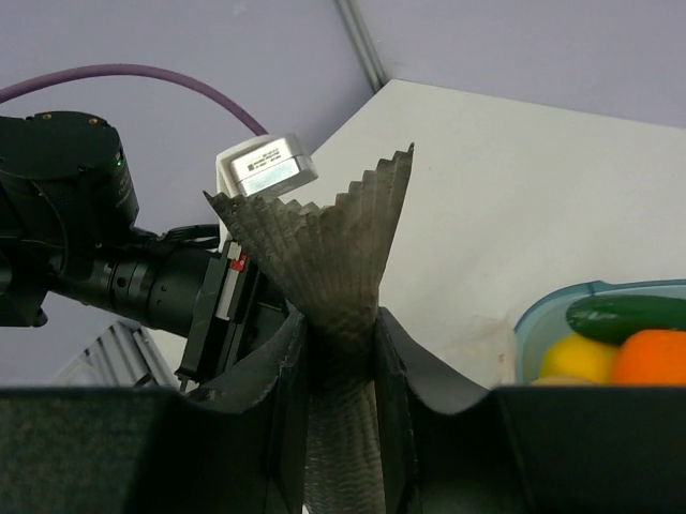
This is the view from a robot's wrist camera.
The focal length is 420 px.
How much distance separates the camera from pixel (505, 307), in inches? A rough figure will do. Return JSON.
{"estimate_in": 19}
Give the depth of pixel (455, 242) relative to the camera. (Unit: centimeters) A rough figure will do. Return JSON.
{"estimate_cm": 57}
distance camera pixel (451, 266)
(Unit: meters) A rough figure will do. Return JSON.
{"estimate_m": 0.55}
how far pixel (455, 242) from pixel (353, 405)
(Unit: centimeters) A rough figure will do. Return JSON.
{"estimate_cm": 48}
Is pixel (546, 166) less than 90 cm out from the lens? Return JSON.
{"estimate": true}
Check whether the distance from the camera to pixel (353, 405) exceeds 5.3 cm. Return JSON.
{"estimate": true}
